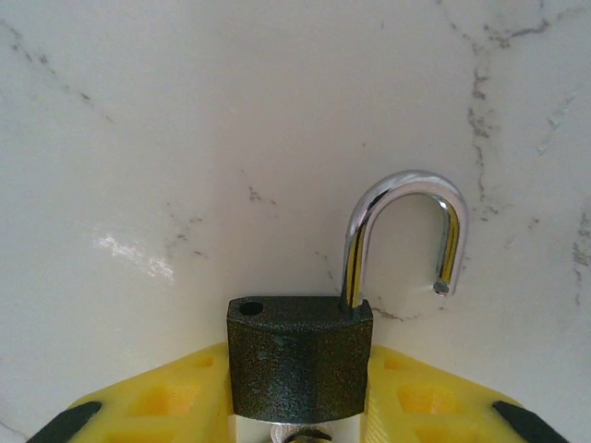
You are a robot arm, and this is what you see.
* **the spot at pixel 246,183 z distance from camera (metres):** 0.076
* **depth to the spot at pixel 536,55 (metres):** 0.067
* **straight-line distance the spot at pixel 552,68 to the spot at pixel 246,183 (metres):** 0.063
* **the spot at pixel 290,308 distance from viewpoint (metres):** 0.081
